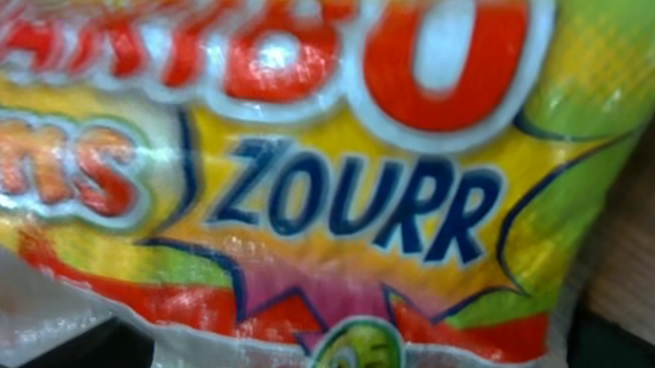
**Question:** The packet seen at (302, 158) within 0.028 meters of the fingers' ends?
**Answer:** Nope.

